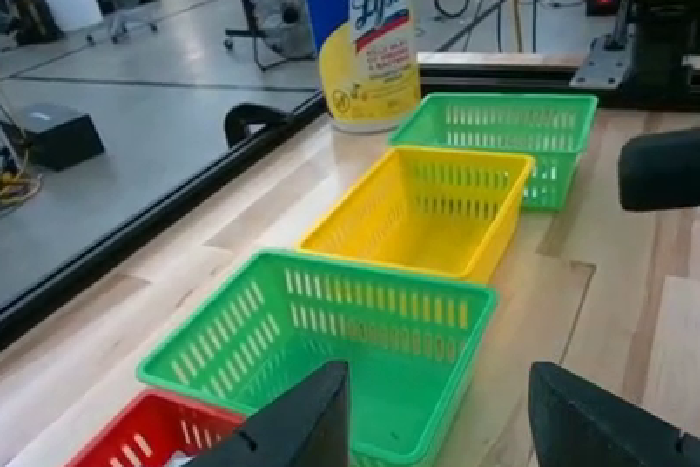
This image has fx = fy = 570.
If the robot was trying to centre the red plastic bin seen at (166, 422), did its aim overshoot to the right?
yes

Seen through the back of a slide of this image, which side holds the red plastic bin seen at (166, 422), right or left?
right

